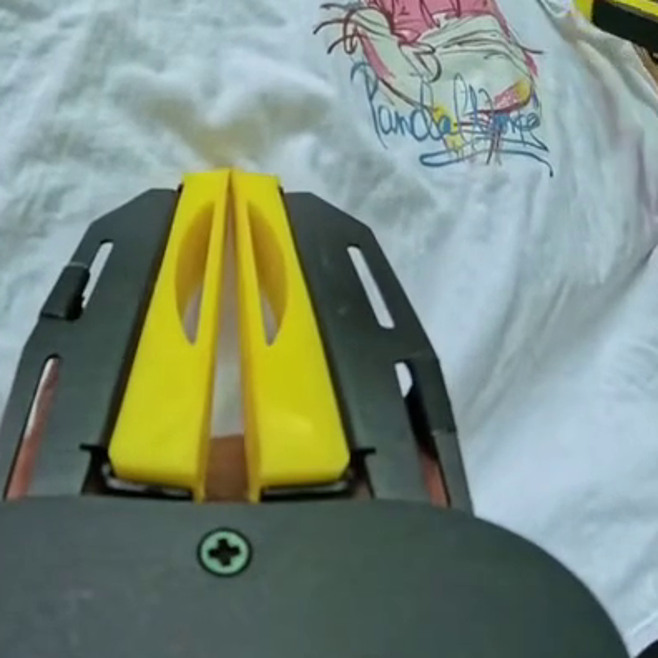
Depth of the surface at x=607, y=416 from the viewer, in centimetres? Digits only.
33.0
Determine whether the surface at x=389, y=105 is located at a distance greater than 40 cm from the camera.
no
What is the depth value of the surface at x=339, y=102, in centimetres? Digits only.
22.8
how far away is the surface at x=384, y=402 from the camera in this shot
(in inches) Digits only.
3.1
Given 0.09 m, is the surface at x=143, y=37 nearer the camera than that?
no
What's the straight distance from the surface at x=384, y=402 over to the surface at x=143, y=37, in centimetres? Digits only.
19.7
